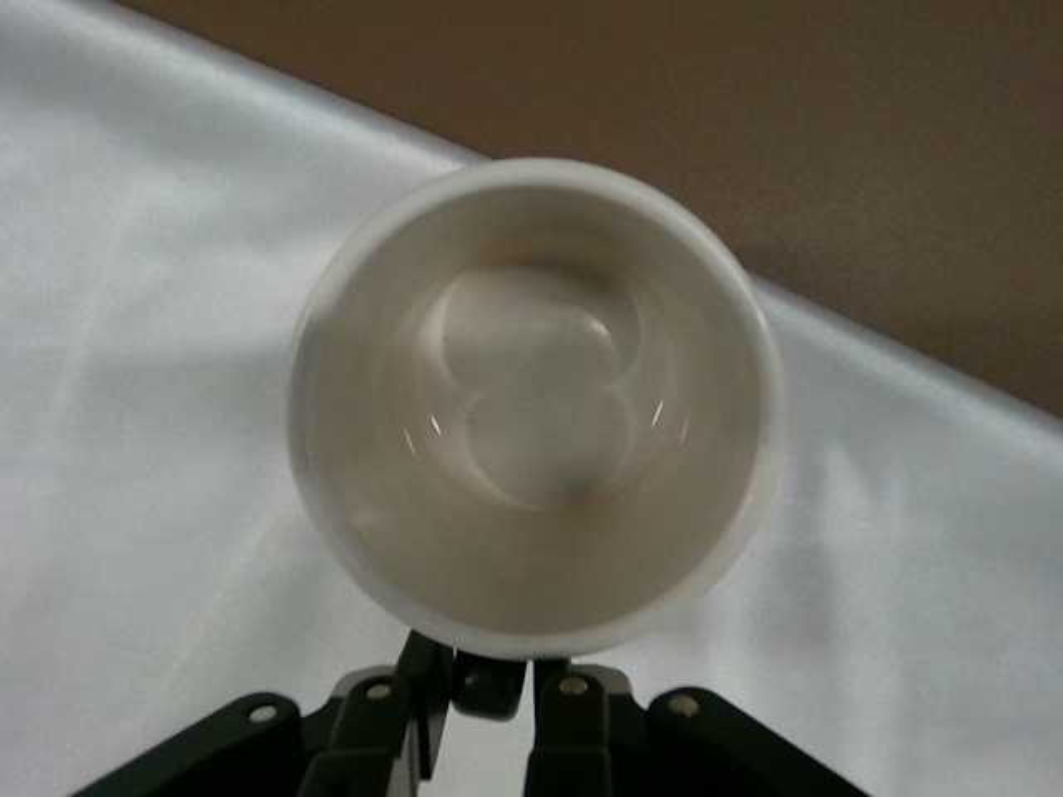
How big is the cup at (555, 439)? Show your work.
Physical span ~ 12.2 cm
Opposite edges: (406, 197), (664, 617)
Apparent span = sqrt((664 - 406)**2 + (617 - 197)**2) = 493 px
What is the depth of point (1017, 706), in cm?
21.0
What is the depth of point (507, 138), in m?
0.200
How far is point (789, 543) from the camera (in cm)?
20.8
